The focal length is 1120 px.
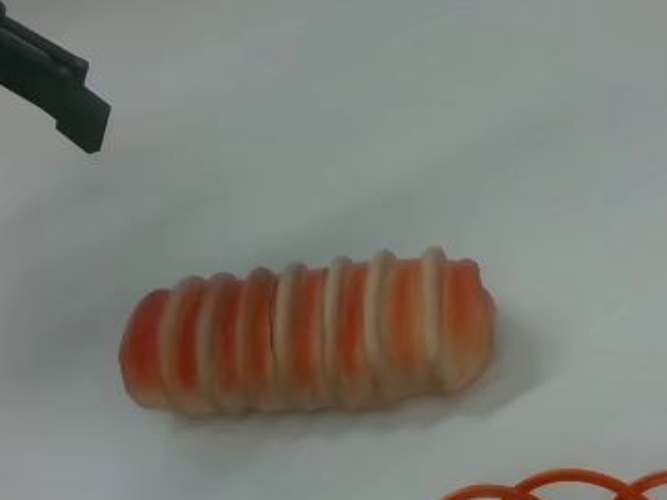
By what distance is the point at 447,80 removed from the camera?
0.59m

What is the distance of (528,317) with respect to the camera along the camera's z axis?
43.2cm

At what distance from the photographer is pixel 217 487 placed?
40.8 centimetres

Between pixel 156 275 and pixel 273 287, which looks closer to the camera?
pixel 273 287

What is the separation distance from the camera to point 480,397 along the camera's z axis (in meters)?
0.41

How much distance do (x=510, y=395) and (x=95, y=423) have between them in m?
0.17

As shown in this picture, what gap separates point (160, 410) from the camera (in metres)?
0.45

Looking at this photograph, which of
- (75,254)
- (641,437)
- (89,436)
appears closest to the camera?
(641,437)

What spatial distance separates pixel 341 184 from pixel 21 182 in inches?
8.00

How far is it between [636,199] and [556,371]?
0.10 m

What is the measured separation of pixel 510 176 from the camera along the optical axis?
50.8 cm

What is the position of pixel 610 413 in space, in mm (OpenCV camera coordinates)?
(95, 56, 383)

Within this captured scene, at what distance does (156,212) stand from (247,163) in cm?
5.3

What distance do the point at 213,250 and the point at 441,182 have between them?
0.11 metres

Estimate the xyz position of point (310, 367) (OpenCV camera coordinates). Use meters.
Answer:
(-0.009, 0.043, 0.409)

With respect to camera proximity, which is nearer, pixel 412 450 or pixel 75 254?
pixel 412 450

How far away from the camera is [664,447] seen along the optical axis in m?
0.36

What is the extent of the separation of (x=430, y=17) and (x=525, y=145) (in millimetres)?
158

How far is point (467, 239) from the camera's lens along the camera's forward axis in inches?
18.95

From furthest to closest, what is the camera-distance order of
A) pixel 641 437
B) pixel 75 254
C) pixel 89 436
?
pixel 75 254
pixel 89 436
pixel 641 437

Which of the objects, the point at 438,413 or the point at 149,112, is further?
the point at 149,112

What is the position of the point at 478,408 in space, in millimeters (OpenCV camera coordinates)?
(53, 57, 403)

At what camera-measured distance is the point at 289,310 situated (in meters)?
0.42
